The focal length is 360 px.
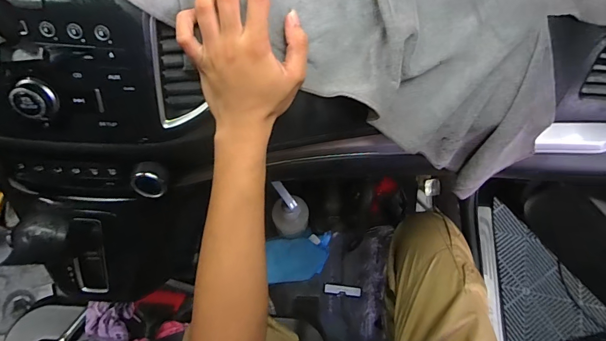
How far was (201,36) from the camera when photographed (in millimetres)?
320

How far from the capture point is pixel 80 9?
31.3 cm

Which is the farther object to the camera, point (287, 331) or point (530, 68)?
point (287, 331)

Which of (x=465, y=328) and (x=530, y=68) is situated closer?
(x=530, y=68)

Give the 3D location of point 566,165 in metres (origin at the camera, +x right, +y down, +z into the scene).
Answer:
(0.376, -0.007, 0.515)

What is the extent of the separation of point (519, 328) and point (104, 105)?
4.654 feet

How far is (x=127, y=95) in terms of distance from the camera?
356 millimetres

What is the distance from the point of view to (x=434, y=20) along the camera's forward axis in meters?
0.348

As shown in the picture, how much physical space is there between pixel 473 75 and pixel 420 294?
0.416m

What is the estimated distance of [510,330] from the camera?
1.237m

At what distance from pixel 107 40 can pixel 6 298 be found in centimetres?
94.4

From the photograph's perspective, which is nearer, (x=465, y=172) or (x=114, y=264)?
(x=465, y=172)

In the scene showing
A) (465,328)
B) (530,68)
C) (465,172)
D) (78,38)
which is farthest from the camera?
(465,328)

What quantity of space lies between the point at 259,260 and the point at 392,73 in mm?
216

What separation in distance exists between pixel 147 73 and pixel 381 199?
77.2cm

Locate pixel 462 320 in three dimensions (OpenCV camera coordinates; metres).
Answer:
(0.259, 0.243, 0.587)

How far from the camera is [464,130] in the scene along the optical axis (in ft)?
1.296

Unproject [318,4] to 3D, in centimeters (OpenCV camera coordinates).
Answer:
(1.5, -15.4, 33.5)

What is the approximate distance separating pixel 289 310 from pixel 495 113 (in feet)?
2.339

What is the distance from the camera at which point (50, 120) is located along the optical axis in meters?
0.369

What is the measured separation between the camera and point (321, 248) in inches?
37.53

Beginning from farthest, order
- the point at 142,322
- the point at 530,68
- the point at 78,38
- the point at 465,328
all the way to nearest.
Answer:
the point at 142,322 > the point at 465,328 > the point at 530,68 > the point at 78,38

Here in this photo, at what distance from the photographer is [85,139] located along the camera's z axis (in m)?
0.386
